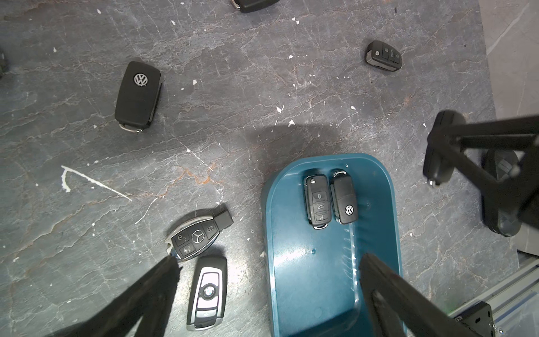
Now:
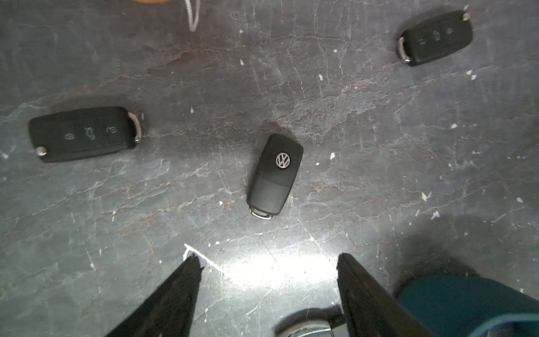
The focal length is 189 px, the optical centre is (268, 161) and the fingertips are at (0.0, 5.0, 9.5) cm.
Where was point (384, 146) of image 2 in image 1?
[237, 73]
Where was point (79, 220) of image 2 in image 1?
out of view
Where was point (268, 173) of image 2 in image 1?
[128, 91]
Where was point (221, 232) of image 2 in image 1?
[98, 151]
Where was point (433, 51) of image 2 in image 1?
[254, 0]
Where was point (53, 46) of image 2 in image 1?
out of view
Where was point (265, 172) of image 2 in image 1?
[126, 90]
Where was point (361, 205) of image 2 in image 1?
[227, 119]
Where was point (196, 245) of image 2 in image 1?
[74, 165]
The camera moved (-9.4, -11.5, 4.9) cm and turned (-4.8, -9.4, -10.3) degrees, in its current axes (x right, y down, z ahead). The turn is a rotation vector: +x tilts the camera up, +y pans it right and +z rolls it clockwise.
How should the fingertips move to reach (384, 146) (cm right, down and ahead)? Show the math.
Match in image 1: (237, 73)
Lens distortion: small
Without the rotation = (237, 73) rotated by (4.8, 9.4, 10.3) degrees = (286, 52)
Disparity in x = 286 − 384 = -98 px
Pixels from centre = 286 − 268 = 18 px
Depth = (focal length × move right − pixels from centre × move ahead) / disparity = (189 × (-9.4) − 18 × 4.9) / (-98) = (-1776.6 − 88.2) / (-98) = -1864.8 / (-98) = 19.0 cm
Right of the camera = (x − centre x) × depth / focal length = (384 − 268) × 19.0 / 189 = 11.7 cm
Down from the camera = (y − centre y) × depth / focal length = (146 − 161) × 19.0 / 189 = -1.5 cm
Offset = (right, down, depth) − fingertips = (11.7, -1.5, 19.0) − (0.0, 5.0, 9.5) = (11.7, -6.5, 9.5) cm
If I closed now, would that point be between the fingertips? no
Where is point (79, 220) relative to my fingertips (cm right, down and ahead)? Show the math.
Match in image 1: out of view, so can't triangulate
Depth ≈ 15.4 cm
Right of the camera ≈ -15.5 cm
Down from the camera ≈ 4.5 cm
Offset = (right, down, depth) − fingertips = (-15.5, 4.5, 15.4) − (0.0, 5.0, 9.5) = (-15.5, -0.5, 5.9) cm
If I closed now, would that point be between the fingertips? no
